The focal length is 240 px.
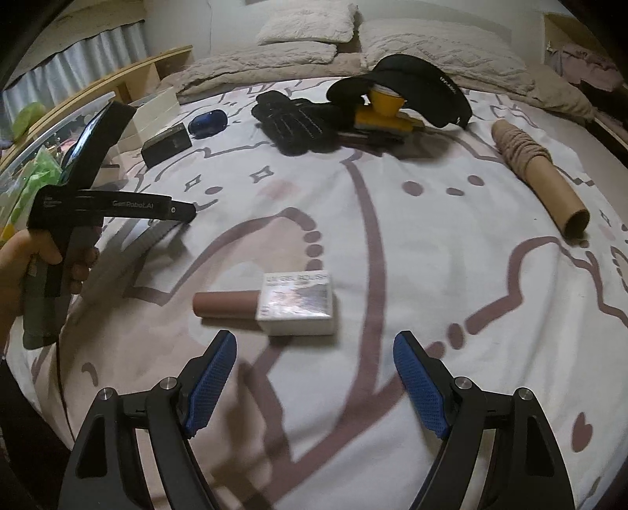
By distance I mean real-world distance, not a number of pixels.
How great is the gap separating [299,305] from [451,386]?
80mm

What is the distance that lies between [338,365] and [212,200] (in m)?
0.206

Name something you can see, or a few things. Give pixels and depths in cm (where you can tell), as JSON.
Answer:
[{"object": "clear plastic container", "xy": [42, 156]}, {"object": "patterned bedspread", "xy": [431, 274], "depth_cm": 14.1}, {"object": "UV gel polish box", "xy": [296, 302], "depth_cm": 12.3}, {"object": "beige stocking", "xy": [521, 147]}, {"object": "black visor", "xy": [415, 86], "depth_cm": 20.8}, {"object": "brown tube", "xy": [225, 304], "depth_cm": 13.2}]

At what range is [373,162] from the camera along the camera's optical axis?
0.239 metres

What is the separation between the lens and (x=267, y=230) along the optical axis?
186 mm

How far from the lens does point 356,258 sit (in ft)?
0.522

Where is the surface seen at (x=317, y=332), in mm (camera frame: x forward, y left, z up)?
(125, -1, -33)

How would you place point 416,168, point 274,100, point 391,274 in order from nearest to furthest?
point 391,274, point 416,168, point 274,100

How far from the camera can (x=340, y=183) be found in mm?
215

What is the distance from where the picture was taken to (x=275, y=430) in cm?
9.7

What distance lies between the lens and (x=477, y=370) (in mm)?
99

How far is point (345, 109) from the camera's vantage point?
252 mm

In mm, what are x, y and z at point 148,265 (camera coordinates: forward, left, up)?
(184, 154, 4)

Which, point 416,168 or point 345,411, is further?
point 416,168

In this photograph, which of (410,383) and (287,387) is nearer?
(410,383)

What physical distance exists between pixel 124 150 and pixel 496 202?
89.0 centimetres

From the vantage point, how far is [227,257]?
6.83 inches

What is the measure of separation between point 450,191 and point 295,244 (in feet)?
0.497
